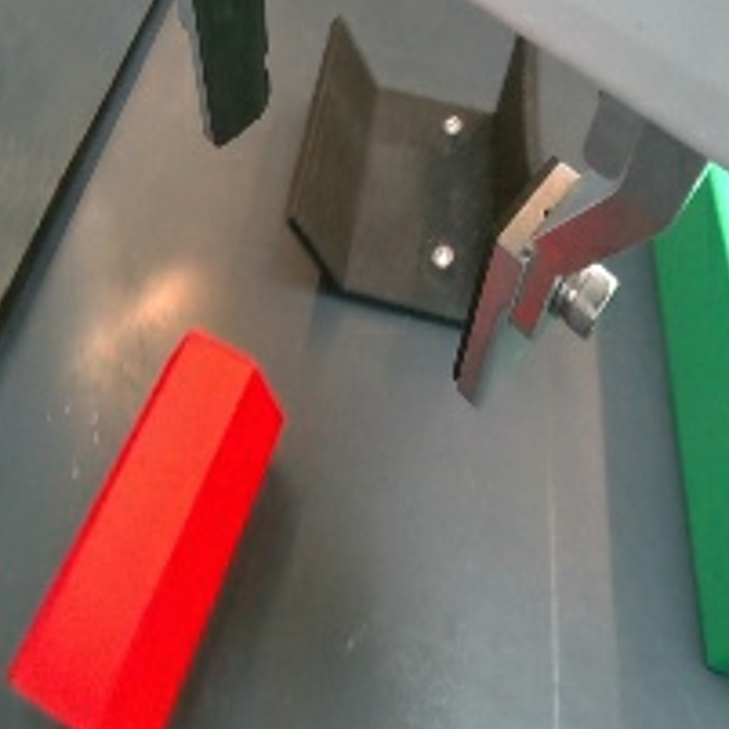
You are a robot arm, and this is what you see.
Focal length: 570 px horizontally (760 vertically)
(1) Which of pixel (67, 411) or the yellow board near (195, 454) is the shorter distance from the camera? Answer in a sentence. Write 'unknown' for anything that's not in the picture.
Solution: unknown
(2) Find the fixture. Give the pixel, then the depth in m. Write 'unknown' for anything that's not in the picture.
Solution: (415, 179), 0.304 m
